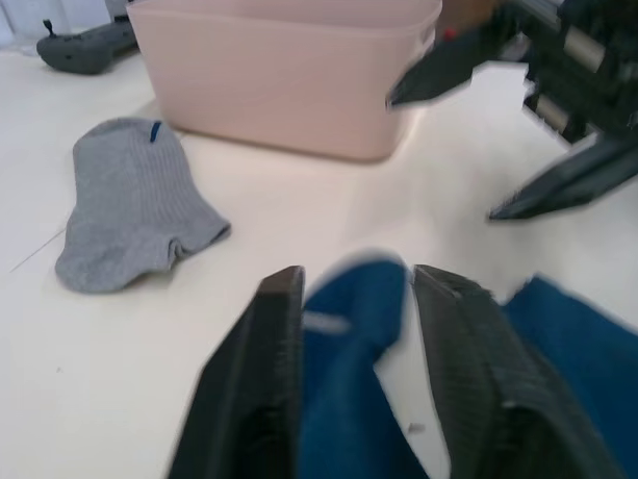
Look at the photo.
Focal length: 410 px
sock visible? Yes.
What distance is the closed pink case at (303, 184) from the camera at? This photo doesn't show any closed pink case.
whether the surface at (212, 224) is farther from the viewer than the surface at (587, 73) Yes.
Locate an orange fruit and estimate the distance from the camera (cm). There isn't an orange fruit in this view.
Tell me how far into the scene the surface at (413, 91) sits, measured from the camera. Roughly 19.3 cm from the viewpoint.
